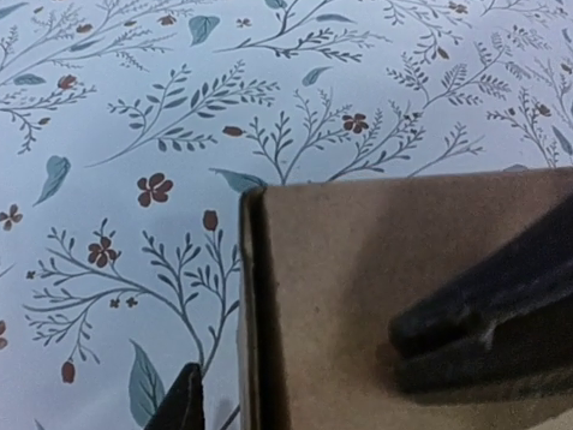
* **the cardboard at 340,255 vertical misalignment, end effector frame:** up: 5 cm
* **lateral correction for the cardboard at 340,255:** right
